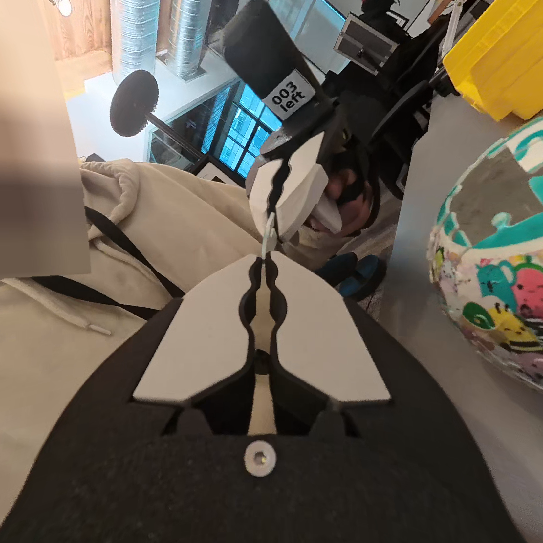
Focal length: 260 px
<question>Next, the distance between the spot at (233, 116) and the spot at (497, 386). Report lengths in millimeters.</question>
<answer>around 5769 millimeters</answer>
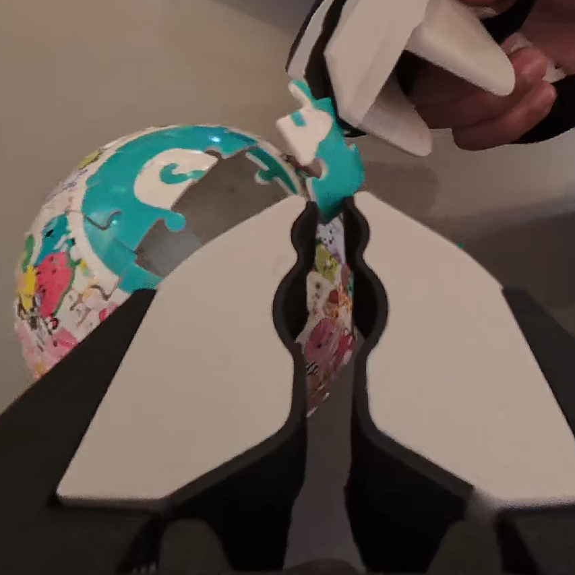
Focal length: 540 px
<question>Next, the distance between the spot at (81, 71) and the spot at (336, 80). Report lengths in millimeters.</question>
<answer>around 281 millimeters</answer>
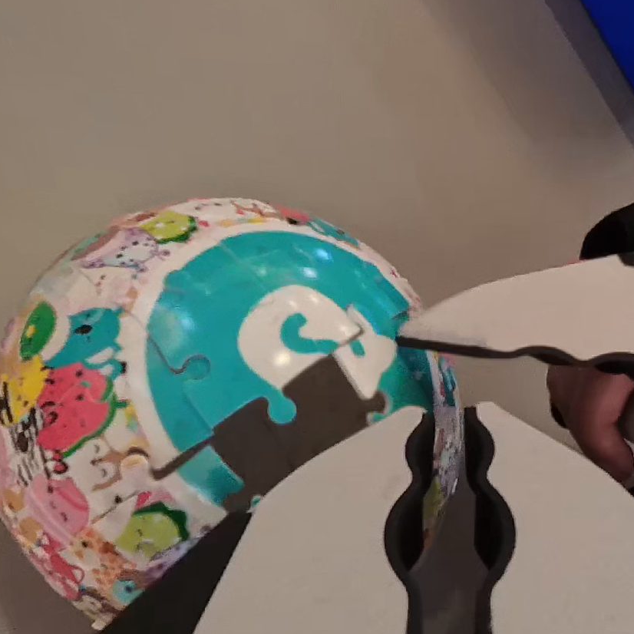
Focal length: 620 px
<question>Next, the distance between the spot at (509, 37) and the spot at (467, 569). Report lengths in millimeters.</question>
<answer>around 309 millimeters</answer>
